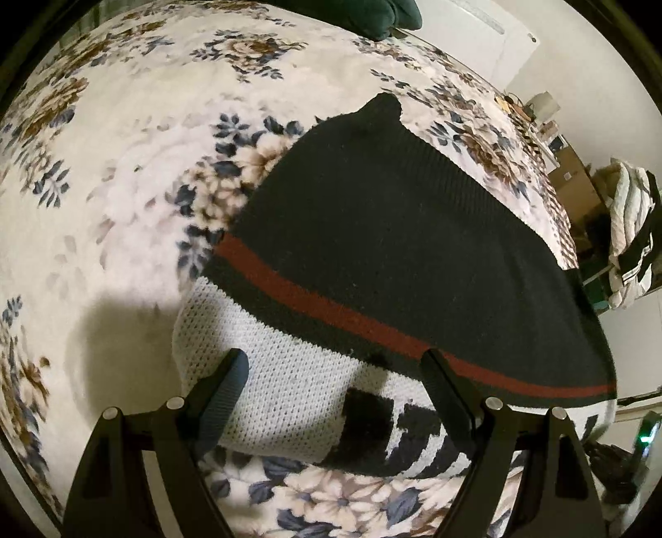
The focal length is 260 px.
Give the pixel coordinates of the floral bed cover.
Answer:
(123, 165)

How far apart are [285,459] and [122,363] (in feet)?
0.427

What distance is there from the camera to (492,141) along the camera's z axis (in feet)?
1.388

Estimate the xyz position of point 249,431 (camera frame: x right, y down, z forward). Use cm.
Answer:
(-3.9, 7.6, 9.6)

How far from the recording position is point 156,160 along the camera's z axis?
0.175 meters

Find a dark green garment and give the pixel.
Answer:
(372, 13)

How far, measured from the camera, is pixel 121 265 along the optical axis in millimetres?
141

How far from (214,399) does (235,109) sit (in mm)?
273

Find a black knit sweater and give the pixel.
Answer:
(393,231)

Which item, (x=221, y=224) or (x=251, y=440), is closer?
(x=251, y=440)

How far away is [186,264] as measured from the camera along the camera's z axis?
0.520ft

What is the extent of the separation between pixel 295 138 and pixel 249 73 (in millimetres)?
157

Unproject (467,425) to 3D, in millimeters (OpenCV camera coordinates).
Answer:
(45, 51, 63)

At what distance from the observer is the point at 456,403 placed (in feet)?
0.241

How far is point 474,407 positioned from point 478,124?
0.604m

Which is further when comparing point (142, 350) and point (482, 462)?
point (142, 350)

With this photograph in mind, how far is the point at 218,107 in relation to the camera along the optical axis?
0.217 metres

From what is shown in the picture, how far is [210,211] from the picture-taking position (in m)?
0.177

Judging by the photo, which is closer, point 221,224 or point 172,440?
point 172,440

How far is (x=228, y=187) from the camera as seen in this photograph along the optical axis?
18.8 centimetres
